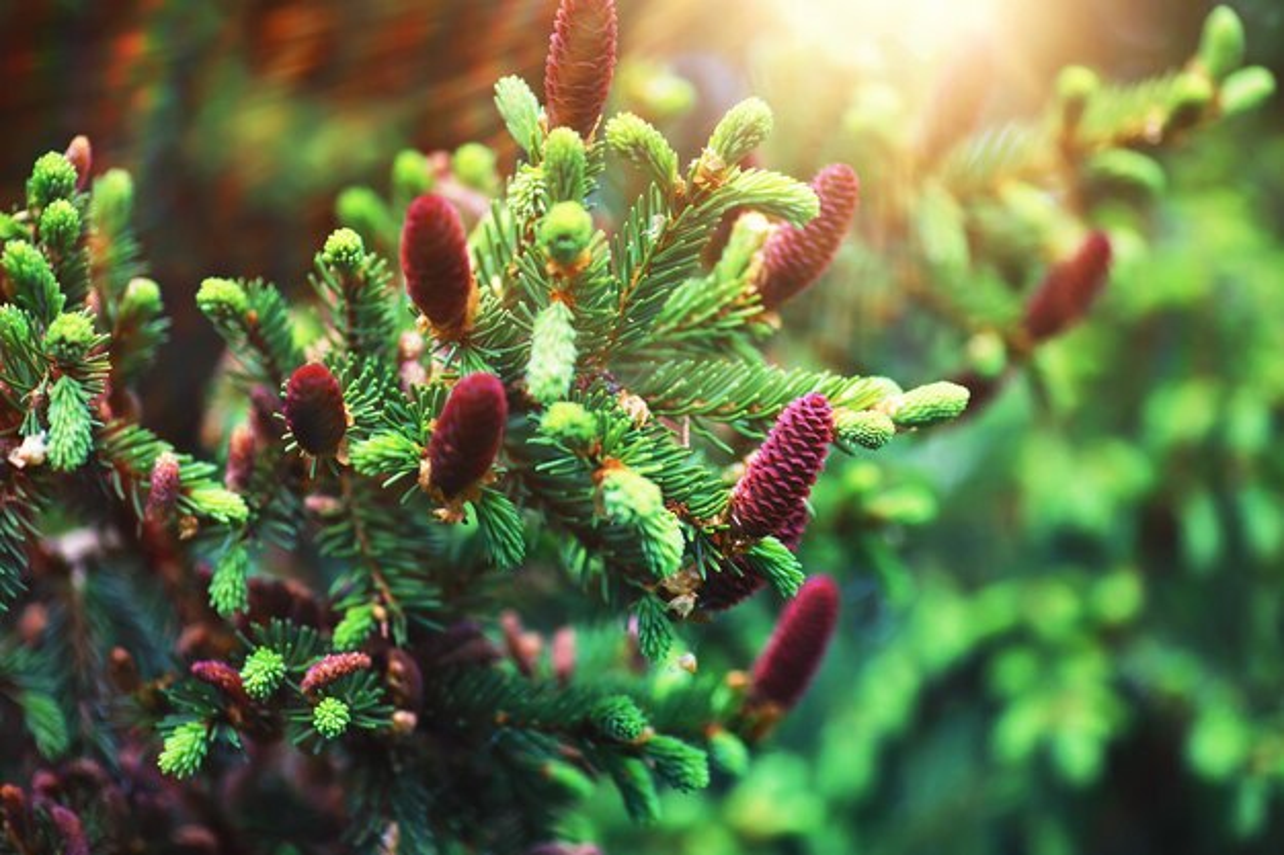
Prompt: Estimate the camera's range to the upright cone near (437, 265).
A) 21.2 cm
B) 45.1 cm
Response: B) 45.1 cm

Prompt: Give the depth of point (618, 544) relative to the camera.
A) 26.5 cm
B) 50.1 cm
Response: B) 50.1 cm

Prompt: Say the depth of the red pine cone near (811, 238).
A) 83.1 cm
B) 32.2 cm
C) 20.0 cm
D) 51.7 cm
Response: D) 51.7 cm

